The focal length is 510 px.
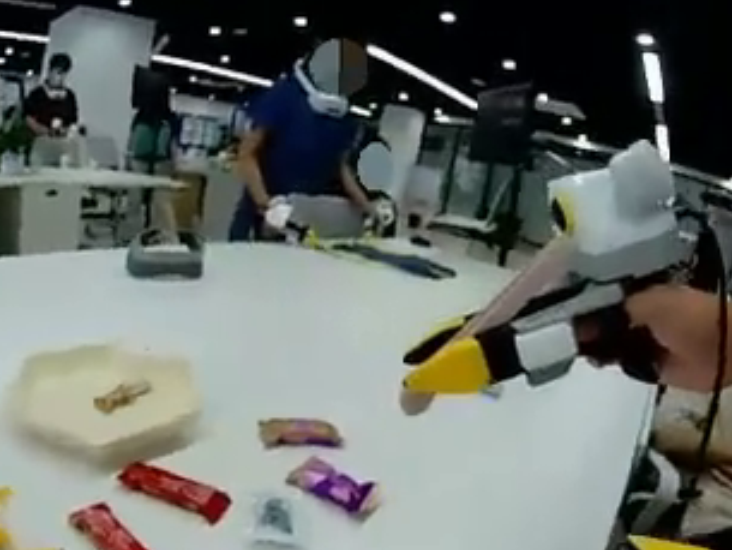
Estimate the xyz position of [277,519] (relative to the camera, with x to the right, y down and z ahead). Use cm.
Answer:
(-6.9, 19.3, 36.6)

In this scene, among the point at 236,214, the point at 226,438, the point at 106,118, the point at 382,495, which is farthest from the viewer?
the point at 106,118

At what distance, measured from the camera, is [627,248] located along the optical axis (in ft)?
0.85

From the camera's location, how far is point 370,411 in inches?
24.00

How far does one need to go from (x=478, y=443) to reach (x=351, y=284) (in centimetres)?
70.6

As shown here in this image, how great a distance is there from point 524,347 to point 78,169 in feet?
12.94

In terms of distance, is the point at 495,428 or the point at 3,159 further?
the point at 3,159

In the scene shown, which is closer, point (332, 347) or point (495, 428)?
point (495, 428)

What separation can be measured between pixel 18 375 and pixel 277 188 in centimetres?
139.0

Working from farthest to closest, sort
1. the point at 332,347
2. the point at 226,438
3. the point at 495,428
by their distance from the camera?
the point at 332,347 > the point at 495,428 > the point at 226,438

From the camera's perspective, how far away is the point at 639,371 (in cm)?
30.3

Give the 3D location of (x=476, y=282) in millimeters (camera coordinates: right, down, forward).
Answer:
(355, 20, 1611)

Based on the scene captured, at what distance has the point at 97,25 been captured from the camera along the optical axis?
15.794 ft

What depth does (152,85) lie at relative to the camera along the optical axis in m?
3.64

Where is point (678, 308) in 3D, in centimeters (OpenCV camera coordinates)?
(18.4, 1.6, 25.9)

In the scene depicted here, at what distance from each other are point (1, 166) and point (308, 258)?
2403mm

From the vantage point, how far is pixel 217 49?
588.5 centimetres

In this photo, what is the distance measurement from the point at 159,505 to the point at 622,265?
0.38 meters

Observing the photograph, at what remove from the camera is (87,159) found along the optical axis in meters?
3.58

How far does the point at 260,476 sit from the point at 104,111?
5.80m

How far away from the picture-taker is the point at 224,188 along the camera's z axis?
4844mm

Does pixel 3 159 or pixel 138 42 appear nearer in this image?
pixel 3 159

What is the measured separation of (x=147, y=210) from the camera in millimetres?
3869
